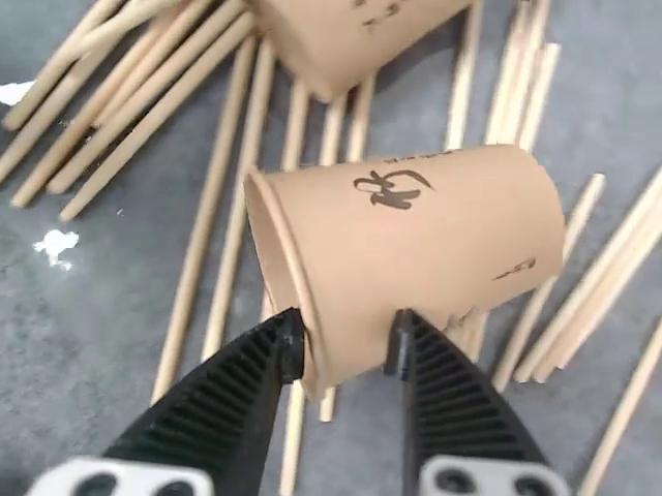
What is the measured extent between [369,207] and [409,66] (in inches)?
3.46

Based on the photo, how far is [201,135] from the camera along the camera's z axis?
18.3 cm

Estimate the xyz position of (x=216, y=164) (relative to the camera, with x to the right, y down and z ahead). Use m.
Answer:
(-0.048, -0.033, 0.181)

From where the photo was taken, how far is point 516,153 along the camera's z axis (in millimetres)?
169

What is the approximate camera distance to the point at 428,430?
0.286 feet

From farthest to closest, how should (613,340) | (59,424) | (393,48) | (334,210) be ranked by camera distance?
(613,340), (59,424), (393,48), (334,210)

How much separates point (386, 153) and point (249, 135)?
56 mm

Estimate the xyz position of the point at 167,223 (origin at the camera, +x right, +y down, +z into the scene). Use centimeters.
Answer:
(-6.8, -1.0, 18.2)

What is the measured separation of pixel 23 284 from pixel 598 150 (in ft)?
0.796

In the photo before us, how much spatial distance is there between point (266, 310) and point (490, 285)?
8.8cm

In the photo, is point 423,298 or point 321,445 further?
point 321,445

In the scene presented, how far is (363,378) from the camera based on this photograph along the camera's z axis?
0.197 meters

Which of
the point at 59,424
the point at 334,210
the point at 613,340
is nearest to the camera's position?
the point at 334,210

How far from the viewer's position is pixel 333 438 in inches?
7.69

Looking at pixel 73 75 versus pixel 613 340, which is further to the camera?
pixel 613 340

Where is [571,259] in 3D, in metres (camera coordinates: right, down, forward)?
(0.102, 0.005, 0.208)

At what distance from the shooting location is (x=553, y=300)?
0.681ft

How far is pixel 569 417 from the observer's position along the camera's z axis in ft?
0.688

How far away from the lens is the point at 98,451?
182 mm

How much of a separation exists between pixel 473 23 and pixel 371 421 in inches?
6.81

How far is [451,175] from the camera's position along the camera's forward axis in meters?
0.153

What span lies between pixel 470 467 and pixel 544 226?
0.363ft

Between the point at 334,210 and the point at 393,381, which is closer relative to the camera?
the point at 334,210
